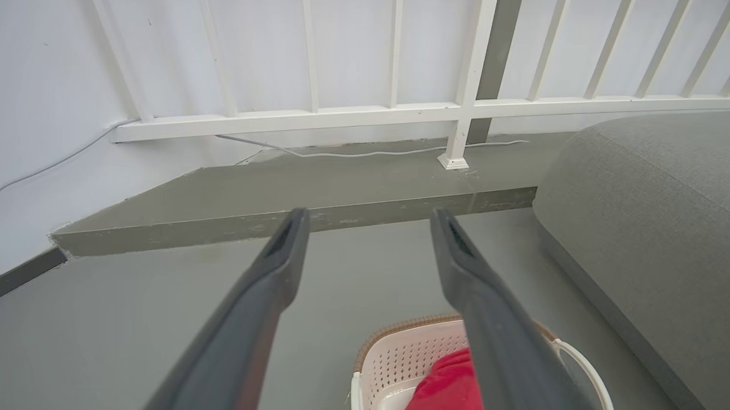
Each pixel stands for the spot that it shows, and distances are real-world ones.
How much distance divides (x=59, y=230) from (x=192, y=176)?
31.1 cm

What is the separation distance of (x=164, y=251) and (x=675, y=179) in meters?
0.974

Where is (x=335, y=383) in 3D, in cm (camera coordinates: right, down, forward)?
(-4.8, 29.2, 49.7)

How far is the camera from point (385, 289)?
643 mm

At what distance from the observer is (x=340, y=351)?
538mm

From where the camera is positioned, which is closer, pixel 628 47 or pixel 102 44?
pixel 102 44

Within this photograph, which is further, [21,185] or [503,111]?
[503,111]

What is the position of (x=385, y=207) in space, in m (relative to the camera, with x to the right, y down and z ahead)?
(0.051, 0.005, 0.767)

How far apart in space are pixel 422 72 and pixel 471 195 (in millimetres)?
425

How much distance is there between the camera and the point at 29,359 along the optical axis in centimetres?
50.0

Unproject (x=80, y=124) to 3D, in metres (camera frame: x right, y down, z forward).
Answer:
(-0.595, -0.169, 0.602)

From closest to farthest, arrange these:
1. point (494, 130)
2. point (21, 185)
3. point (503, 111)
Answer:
1. point (21, 185)
2. point (503, 111)
3. point (494, 130)

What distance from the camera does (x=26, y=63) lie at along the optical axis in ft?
1.636

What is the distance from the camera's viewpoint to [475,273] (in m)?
0.079

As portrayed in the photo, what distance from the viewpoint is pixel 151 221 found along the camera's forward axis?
68.4 cm

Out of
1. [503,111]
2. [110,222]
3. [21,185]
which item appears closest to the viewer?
[21,185]

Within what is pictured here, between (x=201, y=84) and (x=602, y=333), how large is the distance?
3.473 ft

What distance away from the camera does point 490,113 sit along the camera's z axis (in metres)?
0.810

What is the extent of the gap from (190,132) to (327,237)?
1.323ft

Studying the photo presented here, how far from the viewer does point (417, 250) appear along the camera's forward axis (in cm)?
73.0

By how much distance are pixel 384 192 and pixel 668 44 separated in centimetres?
87.4

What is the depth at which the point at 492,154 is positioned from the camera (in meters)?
0.964

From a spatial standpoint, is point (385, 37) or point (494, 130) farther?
point (494, 130)
